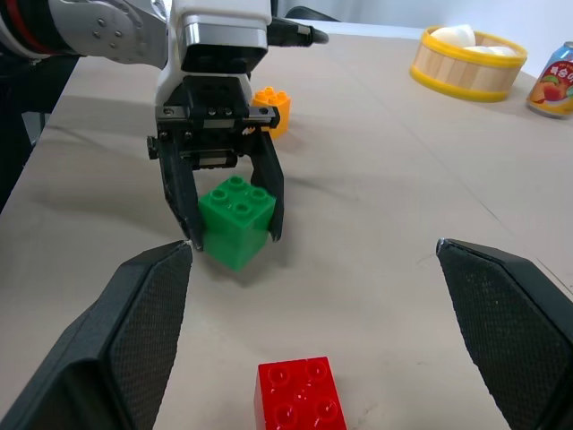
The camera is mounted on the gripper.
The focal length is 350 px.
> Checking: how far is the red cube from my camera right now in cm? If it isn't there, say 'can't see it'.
14.3
